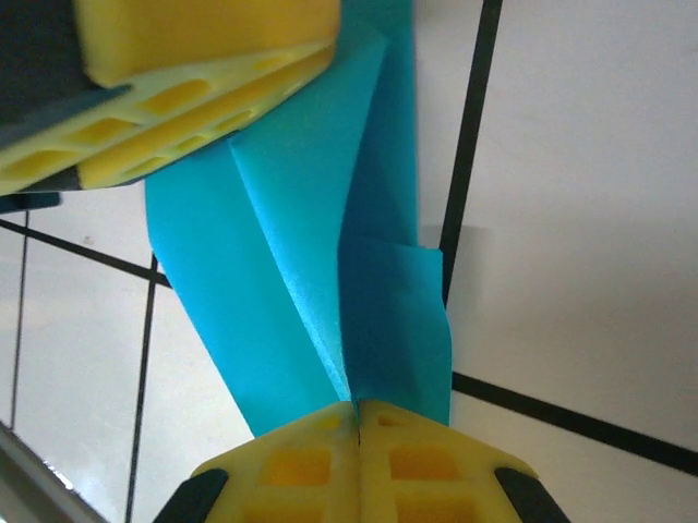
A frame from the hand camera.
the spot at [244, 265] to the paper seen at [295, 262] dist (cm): 2
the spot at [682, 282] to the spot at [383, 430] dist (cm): 6
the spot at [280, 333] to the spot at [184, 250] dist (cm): 4
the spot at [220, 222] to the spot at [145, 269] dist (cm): 5
